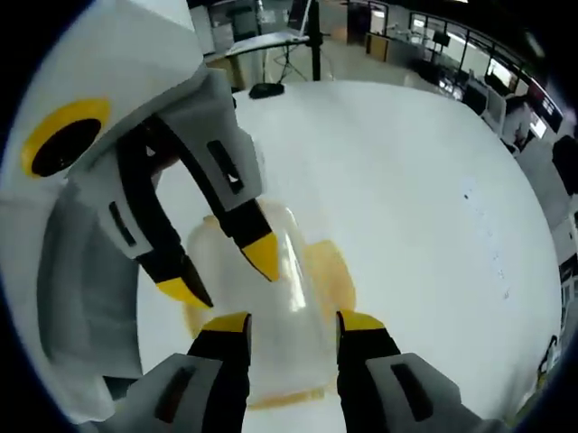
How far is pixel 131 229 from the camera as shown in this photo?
0.07 m

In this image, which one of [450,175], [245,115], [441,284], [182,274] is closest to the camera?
[182,274]

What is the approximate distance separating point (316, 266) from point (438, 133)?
18.24 inches

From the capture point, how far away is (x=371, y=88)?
0.46m

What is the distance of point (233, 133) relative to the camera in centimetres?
6.7

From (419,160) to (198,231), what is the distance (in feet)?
1.34

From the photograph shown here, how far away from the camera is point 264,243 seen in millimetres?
103

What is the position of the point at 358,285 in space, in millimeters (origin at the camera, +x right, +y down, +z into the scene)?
(77, 74, 205)

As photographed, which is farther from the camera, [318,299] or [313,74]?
[313,74]

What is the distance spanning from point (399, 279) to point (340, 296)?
0.258 ft

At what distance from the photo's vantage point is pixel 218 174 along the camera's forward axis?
0.07m

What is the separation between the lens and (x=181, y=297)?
10.3 centimetres

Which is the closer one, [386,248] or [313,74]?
[386,248]

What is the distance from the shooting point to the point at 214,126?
62 millimetres

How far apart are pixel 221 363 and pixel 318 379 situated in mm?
172

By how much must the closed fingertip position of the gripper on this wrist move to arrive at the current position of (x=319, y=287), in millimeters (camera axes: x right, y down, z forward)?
(20, 19, 79)

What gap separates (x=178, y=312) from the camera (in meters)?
0.20

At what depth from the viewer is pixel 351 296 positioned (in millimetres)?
199

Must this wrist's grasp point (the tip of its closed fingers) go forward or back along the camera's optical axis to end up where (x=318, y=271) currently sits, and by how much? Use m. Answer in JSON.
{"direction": "forward", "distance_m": 0.088}

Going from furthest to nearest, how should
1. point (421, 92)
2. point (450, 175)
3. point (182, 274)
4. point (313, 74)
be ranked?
point (313, 74) > point (421, 92) > point (450, 175) > point (182, 274)

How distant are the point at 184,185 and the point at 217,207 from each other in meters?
0.28

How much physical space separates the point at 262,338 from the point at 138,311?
20.0 cm

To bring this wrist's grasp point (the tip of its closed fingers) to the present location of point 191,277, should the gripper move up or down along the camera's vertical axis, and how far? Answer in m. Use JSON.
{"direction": "up", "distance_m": 0.019}

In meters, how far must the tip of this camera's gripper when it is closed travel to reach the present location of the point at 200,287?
0.08

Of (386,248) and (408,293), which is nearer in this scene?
(408,293)

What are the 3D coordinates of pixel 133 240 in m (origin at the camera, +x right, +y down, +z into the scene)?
(-0.083, 0.010, 0.074)

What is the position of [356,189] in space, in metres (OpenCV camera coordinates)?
(0.095, -0.048, 0.268)
